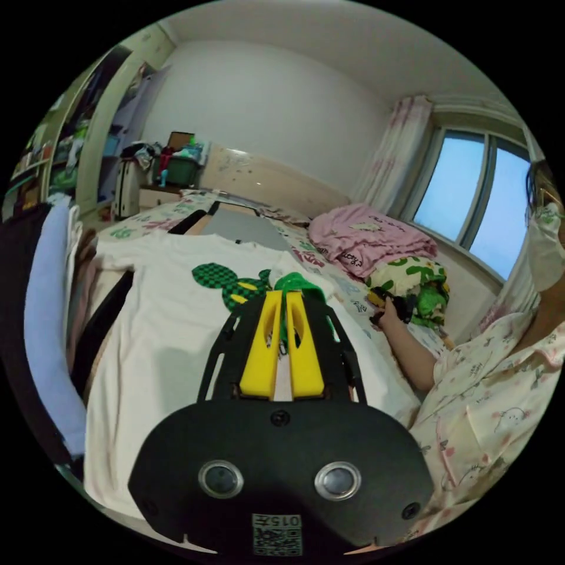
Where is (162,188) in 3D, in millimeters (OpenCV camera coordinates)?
(-1524, -1264, 1507)

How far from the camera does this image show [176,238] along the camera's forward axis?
0.589m

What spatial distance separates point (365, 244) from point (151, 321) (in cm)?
127.4

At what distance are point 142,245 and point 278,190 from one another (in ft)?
7.601

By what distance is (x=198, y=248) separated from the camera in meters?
0.590

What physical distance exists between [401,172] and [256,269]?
7.763ft

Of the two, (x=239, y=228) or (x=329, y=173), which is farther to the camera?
(x=329, y=173)

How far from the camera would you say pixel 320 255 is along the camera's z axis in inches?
48.57

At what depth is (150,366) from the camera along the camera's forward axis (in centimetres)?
20.8

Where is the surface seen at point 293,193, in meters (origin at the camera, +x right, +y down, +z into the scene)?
(0.161, -1.511, 2.368)

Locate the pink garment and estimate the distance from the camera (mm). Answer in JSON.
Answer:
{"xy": [365, 238], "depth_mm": 1119}

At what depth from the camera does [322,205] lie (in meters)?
2.545

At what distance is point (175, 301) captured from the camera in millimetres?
350

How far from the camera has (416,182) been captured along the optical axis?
1.642 metres

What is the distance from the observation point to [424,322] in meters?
0.936

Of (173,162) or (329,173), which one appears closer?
(173,162)

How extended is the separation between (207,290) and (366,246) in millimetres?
1103

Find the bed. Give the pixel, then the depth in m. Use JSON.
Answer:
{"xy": [147, 218], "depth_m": 0.737}

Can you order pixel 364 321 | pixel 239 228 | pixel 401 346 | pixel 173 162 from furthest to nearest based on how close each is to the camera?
1. pixel 173 162
2. pixel 239 228
3. pixel 364 321
4. pixel 401 346
